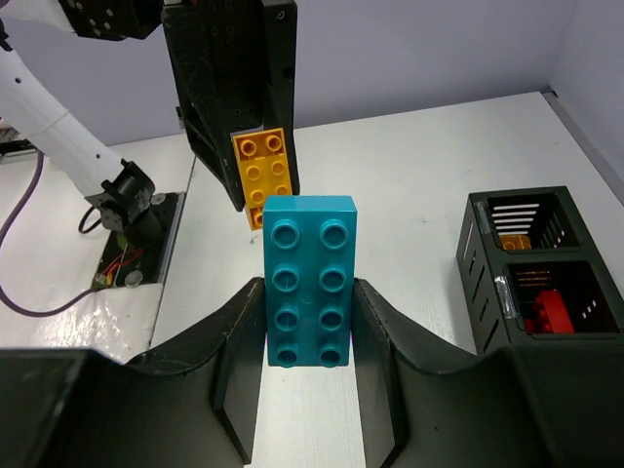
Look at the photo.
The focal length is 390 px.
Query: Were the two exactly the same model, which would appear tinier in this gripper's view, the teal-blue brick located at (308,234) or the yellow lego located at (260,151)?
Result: the yellow lego
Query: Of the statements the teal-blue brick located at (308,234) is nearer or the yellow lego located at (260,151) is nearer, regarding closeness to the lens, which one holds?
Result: the teal-blue brick is nearer
